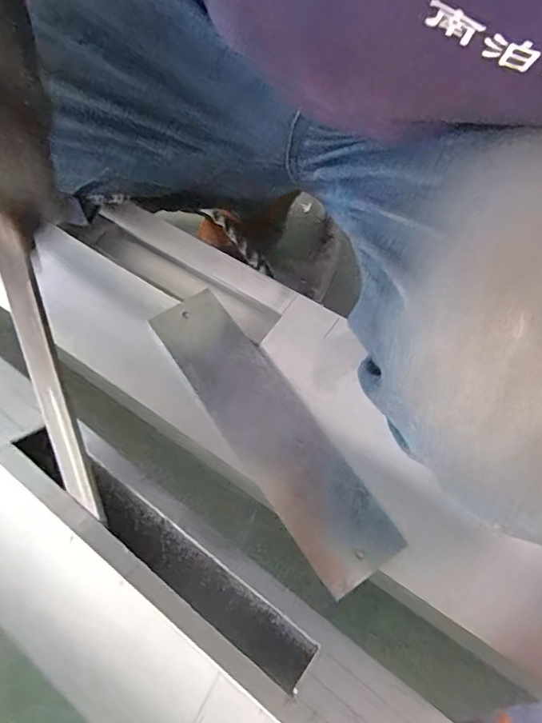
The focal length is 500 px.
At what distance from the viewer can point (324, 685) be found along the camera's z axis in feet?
0.687

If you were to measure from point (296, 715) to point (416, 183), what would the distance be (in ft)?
0.798

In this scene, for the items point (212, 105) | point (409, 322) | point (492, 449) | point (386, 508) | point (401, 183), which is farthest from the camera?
point (212, 105)

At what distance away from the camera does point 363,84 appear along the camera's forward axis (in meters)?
0.244

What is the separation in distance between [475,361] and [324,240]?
1.935ft

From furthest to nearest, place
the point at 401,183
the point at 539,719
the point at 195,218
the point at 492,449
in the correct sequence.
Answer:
1. the point at 195,218
2. the point at 401,183
3. the point at 539,719
4. the point at 492,449

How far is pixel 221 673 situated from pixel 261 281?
0.983ft

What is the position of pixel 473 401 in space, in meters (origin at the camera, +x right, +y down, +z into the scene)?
(0.065, 0.013, 0.161)

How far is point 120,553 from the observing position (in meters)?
0.228

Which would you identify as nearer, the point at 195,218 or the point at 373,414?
the point at 373,414

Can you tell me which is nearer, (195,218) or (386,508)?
(386,508)

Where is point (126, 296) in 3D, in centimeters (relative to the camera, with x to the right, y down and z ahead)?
(-11.7, -5.3, 41.0)

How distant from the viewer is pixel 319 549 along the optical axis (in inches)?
12.75

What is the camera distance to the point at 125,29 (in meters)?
0.356

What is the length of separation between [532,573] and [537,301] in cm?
30.6

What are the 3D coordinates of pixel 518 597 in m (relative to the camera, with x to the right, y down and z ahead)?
(0.186, 0.177, 0.378)

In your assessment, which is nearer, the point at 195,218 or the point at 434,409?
the point at 434,409

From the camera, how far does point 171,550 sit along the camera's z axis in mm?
279

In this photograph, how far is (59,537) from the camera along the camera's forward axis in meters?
0.238

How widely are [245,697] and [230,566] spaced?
56 millimetres

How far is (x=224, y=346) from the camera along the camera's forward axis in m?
0.393

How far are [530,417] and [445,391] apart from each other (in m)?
0.026

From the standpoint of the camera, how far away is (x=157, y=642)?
22.2 centimetres
